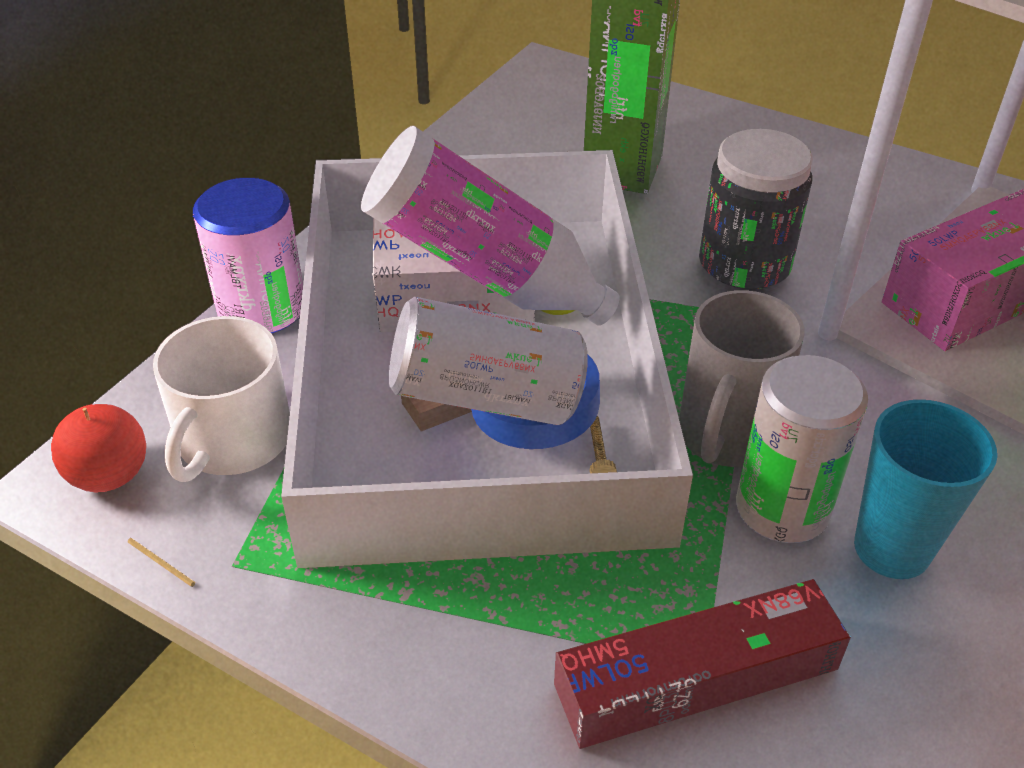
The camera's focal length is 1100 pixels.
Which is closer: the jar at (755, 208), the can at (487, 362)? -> can
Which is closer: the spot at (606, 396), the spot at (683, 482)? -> spot at (683, 482)
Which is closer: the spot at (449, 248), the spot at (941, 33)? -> spot at (449, 248)
